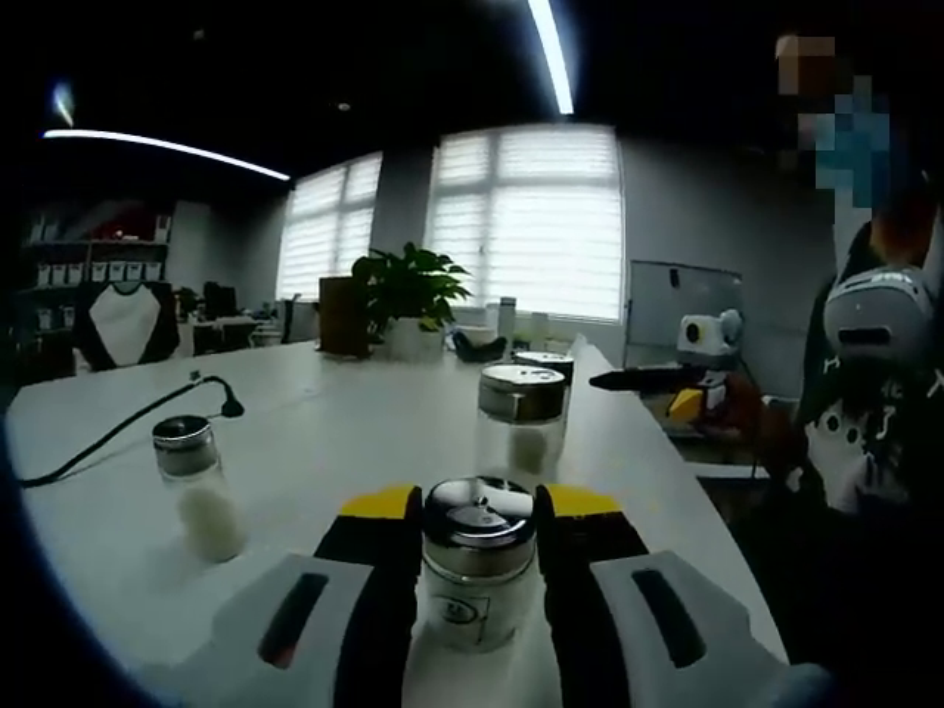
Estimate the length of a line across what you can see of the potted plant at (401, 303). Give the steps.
Physical size ≈ 33.2 cm
Edges: (365, 311), (467, 291)
Size in pixels = √((467 - 365)² + (311 - 291)²) = 104 px
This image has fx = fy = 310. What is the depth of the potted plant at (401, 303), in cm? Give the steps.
Distance from the camera = focal length × physical size / size in pixels = 310 × 33.2 / 104 = 99.0 cm
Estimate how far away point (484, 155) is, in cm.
253.1
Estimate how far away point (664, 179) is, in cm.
195.7
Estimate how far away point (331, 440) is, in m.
0.335
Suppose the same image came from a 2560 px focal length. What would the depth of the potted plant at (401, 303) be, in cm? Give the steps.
Distance from the camera = focal length × physical size / size in pixels = 2560 × 33.2 / 104 = 817.2 cm
